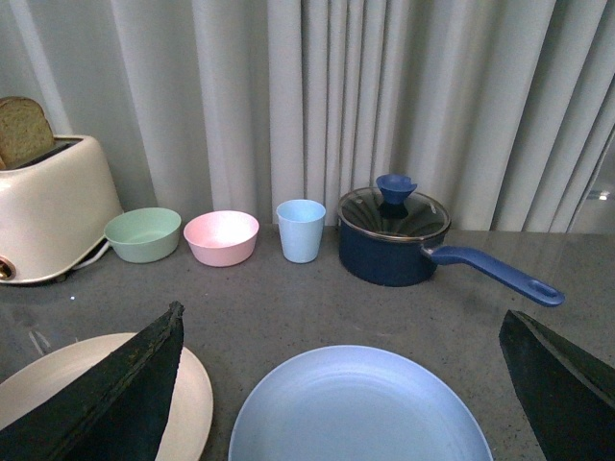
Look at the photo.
**Sideways distance, fingertips to the light blue plate at 338,402 (centimeters)? Roughly is fine.**
It's 2 cm right.

**wrist cam says up or down from the tool axis for the cream plate at 33,384?**
Shift down.

**Please report the left/right offset of the cream plate at 33,384 from the gripper. Answer in centimeters. Roughly is fine.**
28 cm left, approximately.

**Report the depth value at the cream plate at 33,384. Answer in centimeters. Roughly is fine.**
Maybe 38 cm.

**What's the sideways correction so the jaws line up with the long handle at 536,290 (centimeters)? Roughly is fine.**
Probably 24 cm right.

**how much further does the gripper need to advance to be level with the light blue plate at 338,402
Answer in centimeters. Roughly is fine.**
17 cm forward.

